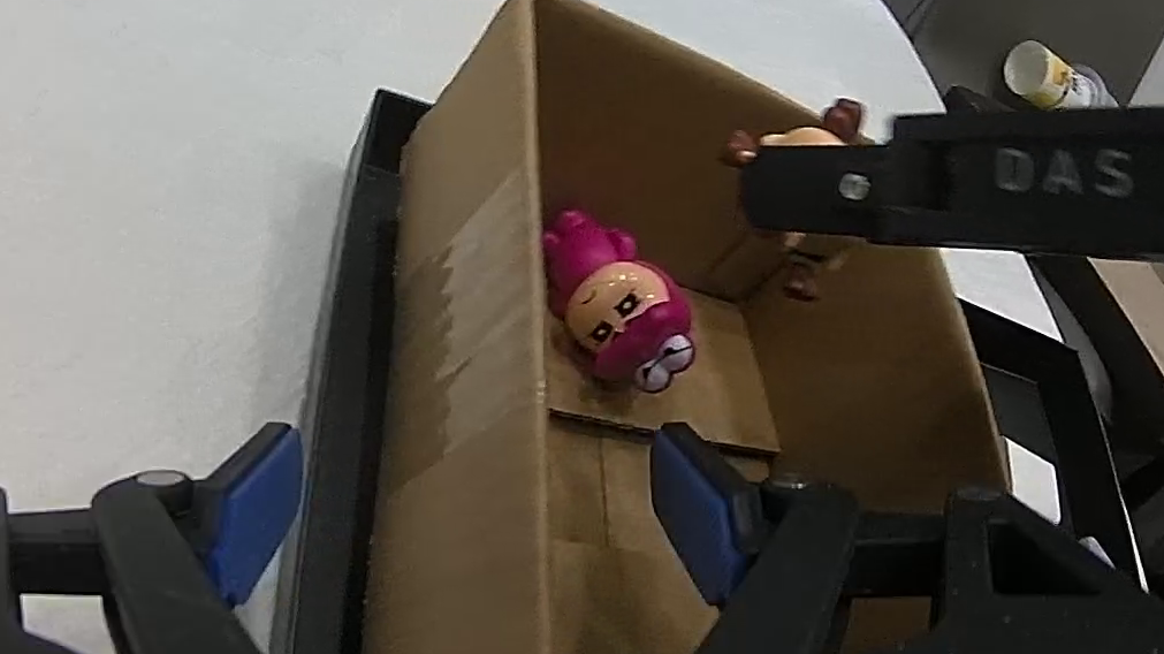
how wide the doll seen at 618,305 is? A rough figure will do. Looks like 35 millimetres.
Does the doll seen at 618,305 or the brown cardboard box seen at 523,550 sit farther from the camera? The doll is farther.
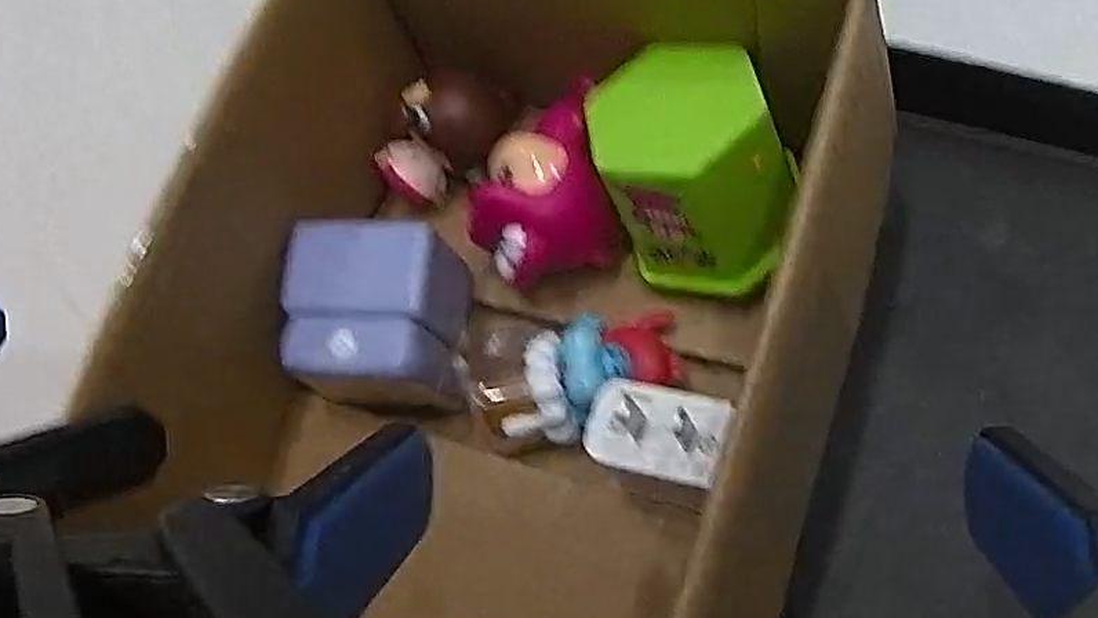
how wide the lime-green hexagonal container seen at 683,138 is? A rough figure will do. Looks like 46 millimetres.
